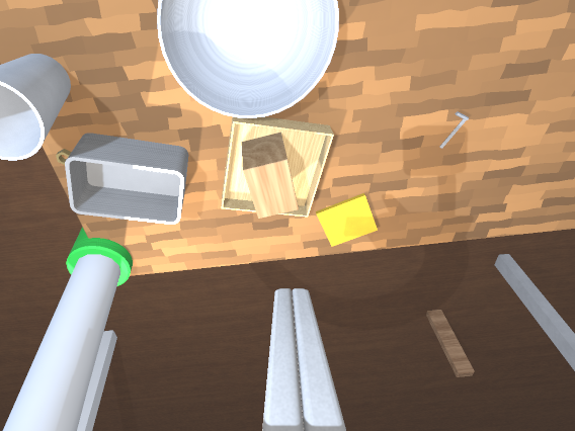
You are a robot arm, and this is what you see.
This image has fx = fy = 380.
What is the forward (approach-axis) distance from the jaw tips to the hex key at column 457, row 128? Tell me briefly. -> 354 millimetres in the pointing direction.
Would a 140 millimetres advance of the TCP along its approach vector fall short of the block at column 268, row 175? Write 1 for yes and 0 for no. -> 1
Sideways adjustment for the bowl at column 248, row 34? Tell me briefly. -> 21 millimetres left or so.
Along the gripper's pointing direction, would the nut at column 61, row 158 lie beyond a 630 millimetres advance? Write 1 for yes and 0 for no. -> 0
